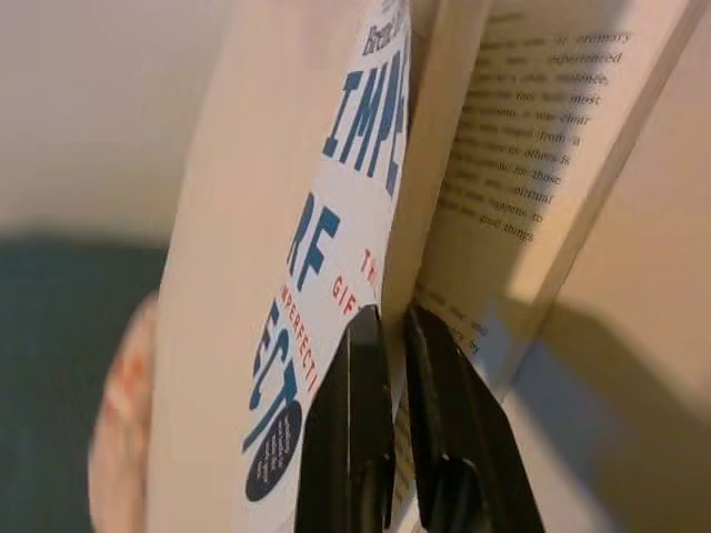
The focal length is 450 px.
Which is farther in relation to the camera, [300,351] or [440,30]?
[300,351]

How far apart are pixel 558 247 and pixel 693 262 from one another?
0.023m

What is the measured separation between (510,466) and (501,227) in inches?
2.14

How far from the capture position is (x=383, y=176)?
107 millimetres

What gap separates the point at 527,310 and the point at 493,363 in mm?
15

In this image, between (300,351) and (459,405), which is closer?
(459,405)

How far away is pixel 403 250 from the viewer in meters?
0.101

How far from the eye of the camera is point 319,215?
0.526 feet

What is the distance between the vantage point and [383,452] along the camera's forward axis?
0.215 feet

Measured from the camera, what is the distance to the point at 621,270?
89mm

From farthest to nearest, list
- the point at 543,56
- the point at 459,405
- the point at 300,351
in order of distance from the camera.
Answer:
the point at 300,351 > the point at 543,56 > the point at 459,405

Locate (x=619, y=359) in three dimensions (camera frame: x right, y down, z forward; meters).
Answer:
(0.051, 0.018, 0.086)

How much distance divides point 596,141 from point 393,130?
4.2 cm

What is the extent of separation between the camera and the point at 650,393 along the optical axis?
0.081m

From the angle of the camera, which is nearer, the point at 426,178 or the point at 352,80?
the point at 426,178

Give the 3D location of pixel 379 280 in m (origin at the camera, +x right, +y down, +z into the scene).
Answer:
(0.005, 0.003, 0.101)

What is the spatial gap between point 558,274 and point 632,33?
2.00 inches

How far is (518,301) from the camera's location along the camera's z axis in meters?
0.100

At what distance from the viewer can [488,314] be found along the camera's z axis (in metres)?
0.104

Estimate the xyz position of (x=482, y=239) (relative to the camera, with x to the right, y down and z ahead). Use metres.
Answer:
(0.030, -0.006, 0.107)

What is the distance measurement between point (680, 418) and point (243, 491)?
0.420 feet

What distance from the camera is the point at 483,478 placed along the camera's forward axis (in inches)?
2.56

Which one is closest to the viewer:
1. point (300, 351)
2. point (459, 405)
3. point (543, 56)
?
point (459, 405)
